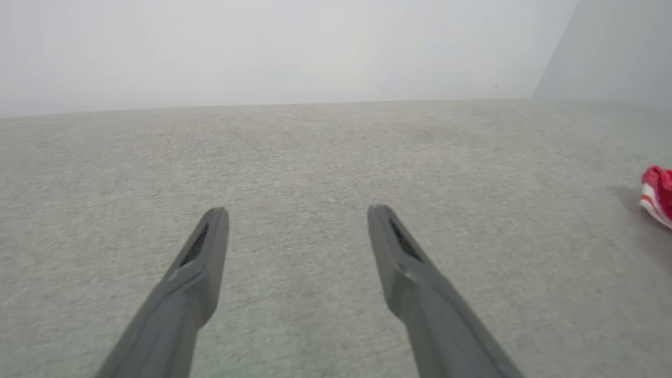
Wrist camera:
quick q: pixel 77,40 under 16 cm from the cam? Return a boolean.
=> False
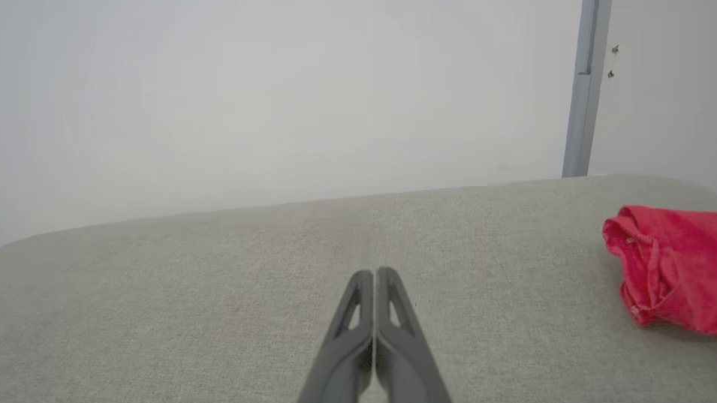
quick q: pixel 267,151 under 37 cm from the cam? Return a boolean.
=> False
